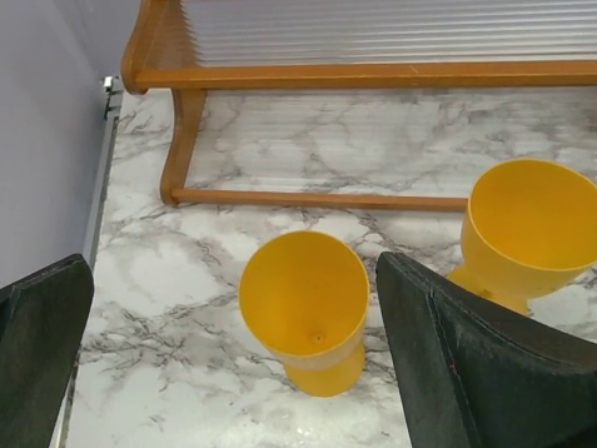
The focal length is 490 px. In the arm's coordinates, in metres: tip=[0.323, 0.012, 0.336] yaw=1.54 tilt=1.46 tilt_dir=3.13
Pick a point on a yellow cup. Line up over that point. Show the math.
Yellow cup: at (541, 224)
Spot straight below the gripper: (310, 431)
Offset right in the picture ≈ 0.184 m
Offset up in the picture ≈ 0.113 m
Picture right, in the arm's axes = (cos(yaw), sin(yaw)) = (cos(1.54), sin(1.54)) = (0.031, 1.000)
Picture up, in the arm's axes = (-sin(yaw), cos(yaw)) = (-1.000, 0.031)
Move = offset right × picture right + offset up × picture up = 0.184 × (0.031, 1.000) + 0.113 × (-1.000, 0.031) = (-0.107, 0.188) m
Target = tip + move = (0.323, 0.012) + (-0.107, 0.188) = (0.216, 0.200) m
Distance to move = √((-0.107)² + 0.188²) = 0.216 m
Lined up to begin with (within 0.02 m)? 0.216 ≥ 0.02, so no
